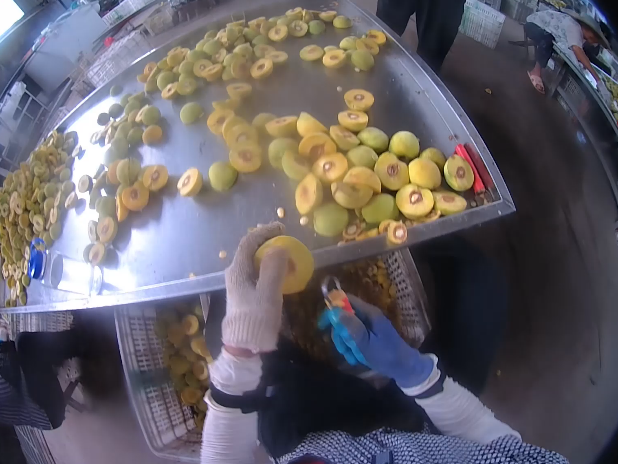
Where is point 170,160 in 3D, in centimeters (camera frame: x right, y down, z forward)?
(-34.6, -18.3, 54.6)

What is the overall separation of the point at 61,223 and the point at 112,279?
1.526 feet

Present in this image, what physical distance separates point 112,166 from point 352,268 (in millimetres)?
733

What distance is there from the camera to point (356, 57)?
0.519 meters

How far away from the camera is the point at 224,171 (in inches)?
18.17

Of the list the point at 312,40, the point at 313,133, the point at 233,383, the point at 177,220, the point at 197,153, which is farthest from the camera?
the point at 312,40

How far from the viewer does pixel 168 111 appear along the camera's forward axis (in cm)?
61.6

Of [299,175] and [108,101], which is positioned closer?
[299,175]

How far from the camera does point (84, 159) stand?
86.7cm

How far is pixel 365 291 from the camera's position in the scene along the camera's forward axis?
0.677 meters

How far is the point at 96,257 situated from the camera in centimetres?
45.5

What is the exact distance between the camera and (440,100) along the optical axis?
447 mm

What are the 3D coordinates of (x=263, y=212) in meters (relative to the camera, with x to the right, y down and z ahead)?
(-0.083, -0.036, 0.452)

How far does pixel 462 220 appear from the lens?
0.345 metres

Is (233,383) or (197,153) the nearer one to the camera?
(233,383)

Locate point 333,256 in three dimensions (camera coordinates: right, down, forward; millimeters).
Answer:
(35, 34, 353)

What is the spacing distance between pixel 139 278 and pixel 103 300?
0.354 ft

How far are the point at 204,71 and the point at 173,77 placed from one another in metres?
0.155

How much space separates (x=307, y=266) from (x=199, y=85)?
650 mm

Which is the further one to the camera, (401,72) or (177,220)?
(401,72)

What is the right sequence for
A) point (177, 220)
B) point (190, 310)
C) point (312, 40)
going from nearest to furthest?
point (177, 220) → point (312, 40) → point (190, 310)

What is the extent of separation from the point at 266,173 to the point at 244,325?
31.0 cm

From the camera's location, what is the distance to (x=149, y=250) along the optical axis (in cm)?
46.0
